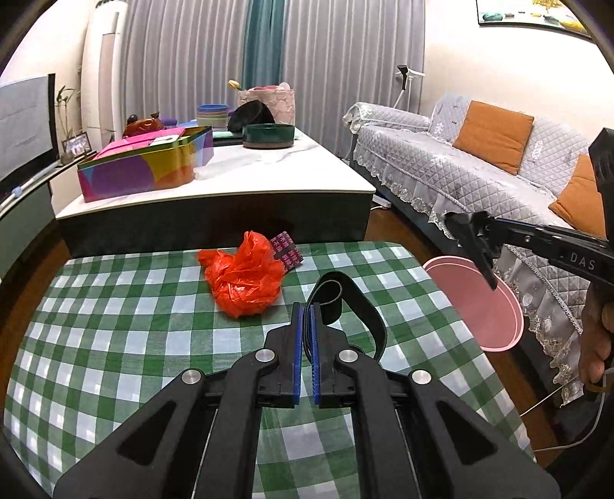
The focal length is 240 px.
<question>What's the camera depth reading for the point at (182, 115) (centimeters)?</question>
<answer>161.9</answer>
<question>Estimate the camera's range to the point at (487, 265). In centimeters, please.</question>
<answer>13.7</answer>
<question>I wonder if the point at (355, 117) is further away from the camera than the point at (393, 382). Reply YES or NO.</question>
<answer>YES</answer>
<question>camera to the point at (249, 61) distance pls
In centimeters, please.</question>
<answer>145.4</answer>
